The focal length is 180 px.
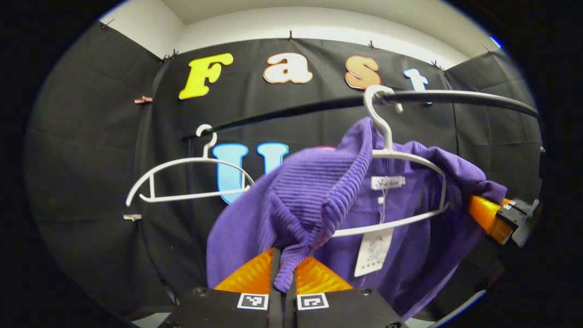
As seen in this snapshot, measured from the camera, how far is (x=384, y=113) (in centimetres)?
70.1

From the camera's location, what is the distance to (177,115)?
2.393ft

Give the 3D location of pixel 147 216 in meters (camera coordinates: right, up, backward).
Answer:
(-0.795, -0.330, -0.682)

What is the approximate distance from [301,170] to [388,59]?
1.07m

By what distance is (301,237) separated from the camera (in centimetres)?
11.8

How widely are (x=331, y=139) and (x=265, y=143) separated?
276 millimetres

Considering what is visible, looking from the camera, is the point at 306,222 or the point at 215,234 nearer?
the point at 306,222

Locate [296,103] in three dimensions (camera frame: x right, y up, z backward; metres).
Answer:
(0.025, 0.306, -0.741)

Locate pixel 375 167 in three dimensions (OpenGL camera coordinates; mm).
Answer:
(97, -5, -183)

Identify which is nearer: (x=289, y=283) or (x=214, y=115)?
(x=289, y=283)

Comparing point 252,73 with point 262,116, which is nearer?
point 262,116

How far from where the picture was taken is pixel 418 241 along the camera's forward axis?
0.19 meters

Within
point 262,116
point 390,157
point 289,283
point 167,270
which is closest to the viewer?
point 289,283

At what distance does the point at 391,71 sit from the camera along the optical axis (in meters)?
0.71

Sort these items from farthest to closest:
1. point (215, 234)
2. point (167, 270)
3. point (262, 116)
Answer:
point (167, 270) → point (262, 116) → point (215, 234)

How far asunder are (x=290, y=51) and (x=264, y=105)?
0.42m

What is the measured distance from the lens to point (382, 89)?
0.591 feet

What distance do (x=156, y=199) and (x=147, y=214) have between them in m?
0.70

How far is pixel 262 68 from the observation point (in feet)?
2.47

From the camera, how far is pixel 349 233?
171 millimetres

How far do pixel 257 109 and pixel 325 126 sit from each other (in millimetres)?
312

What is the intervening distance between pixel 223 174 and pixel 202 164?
0.12m

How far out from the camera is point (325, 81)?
2.455 feet
